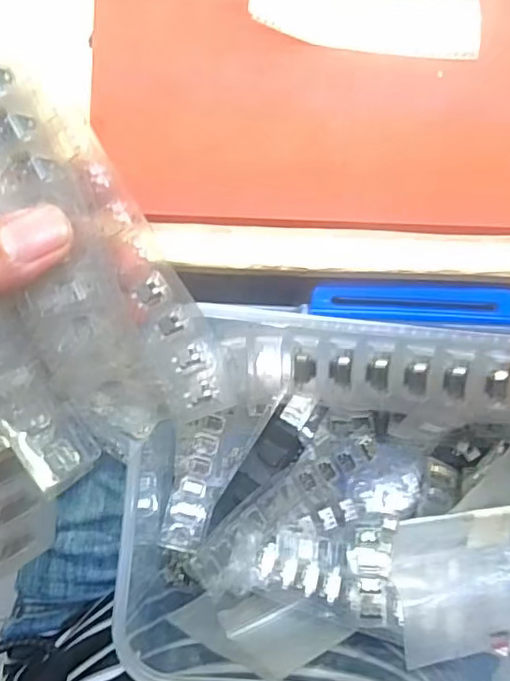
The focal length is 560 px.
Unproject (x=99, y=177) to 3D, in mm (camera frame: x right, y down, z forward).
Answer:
(-45, -47, 160)

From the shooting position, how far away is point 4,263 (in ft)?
0.486

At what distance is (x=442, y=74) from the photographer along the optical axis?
27.7 cm

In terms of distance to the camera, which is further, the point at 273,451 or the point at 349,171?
the point at 273,451

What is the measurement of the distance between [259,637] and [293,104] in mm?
254

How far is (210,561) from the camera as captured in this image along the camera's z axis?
0.265 metres

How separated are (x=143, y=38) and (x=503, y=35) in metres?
0.179

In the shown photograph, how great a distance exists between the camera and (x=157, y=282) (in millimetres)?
166

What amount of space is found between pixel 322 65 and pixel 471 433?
0.202 meters

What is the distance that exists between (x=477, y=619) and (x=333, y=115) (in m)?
0.256

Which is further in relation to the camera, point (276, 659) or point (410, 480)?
point (410, 480)

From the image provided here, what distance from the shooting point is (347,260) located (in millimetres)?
281

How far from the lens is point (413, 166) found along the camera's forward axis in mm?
277

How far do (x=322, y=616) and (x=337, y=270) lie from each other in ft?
0.570

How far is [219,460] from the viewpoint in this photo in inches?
12.19

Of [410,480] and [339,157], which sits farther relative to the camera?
[410,480]

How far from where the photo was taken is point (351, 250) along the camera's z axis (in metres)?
0.280

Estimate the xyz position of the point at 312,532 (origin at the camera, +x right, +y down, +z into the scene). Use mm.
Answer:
(30, 102, 303)

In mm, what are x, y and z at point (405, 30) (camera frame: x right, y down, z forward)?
(75, -153, 274)

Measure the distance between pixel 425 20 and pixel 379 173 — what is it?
8.0 cm

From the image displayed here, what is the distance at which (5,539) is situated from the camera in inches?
7.65
